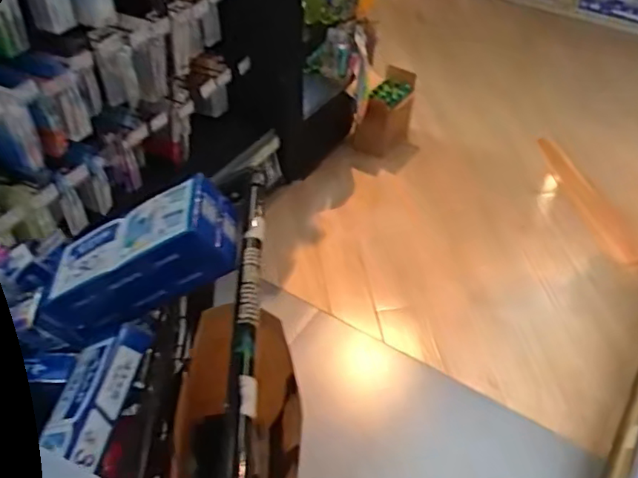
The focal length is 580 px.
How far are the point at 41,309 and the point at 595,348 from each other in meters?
2.143

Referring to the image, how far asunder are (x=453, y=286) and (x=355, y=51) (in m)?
0.996

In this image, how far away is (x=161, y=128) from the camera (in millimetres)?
1950

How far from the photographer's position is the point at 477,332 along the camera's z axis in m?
2.087

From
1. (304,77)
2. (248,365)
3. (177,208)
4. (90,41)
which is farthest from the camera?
(304,77)

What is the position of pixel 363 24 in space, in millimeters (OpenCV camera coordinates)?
(187, -908, 2471)

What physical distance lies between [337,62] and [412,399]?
4.443ft

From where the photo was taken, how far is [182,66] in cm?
200.6

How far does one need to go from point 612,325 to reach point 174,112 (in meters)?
1.827

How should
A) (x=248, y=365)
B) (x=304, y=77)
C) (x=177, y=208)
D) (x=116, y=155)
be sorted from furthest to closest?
(x=304, y=77)
(x=116, y=155)
(x=177, y=208)
(x=248, y=365)

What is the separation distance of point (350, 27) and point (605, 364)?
1.692 meters

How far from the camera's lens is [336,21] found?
7.582ft

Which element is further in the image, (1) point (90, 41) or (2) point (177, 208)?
(1) point (90, 41)

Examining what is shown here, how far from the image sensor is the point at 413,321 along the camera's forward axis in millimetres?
2135

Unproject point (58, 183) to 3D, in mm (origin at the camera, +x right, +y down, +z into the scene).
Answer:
(-736, -156, 1648)

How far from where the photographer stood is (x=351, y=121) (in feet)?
9.315

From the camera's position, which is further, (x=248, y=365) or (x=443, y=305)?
(x=443, y=305)

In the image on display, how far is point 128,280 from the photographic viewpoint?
0.679 meters

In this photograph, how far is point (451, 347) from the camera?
2.094 meters

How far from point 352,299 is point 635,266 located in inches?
43.76

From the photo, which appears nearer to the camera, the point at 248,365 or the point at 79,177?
the point at 248,365

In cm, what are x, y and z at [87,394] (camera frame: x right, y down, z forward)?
(-25.7, 17.3, 64.7)

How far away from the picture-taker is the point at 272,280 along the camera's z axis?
7.133ft
